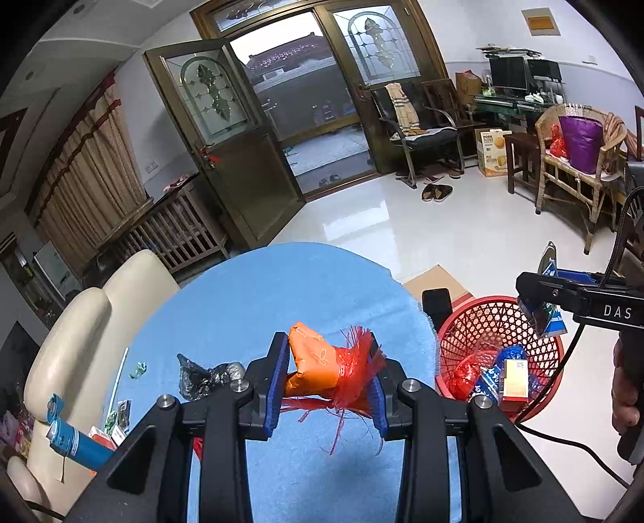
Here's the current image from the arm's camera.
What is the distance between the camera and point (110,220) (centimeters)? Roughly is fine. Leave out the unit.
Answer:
235
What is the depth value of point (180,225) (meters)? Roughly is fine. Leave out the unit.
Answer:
1.97
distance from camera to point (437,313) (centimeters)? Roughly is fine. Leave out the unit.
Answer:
51
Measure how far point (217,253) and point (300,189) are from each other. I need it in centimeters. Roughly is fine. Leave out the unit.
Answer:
125
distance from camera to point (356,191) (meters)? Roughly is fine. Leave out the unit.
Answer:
2.39
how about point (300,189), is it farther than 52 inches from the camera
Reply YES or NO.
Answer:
YES
